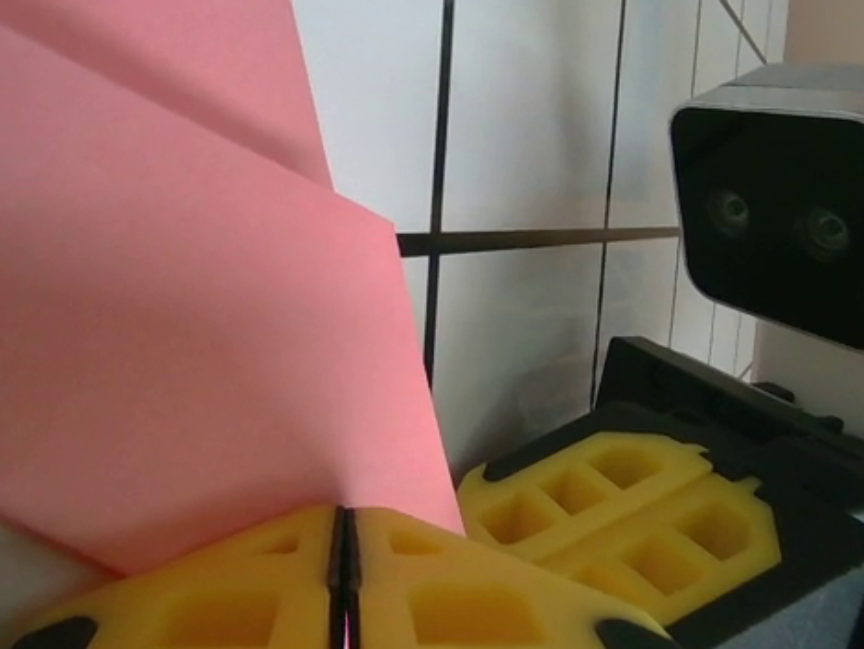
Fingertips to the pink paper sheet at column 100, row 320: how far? About 2 inches.
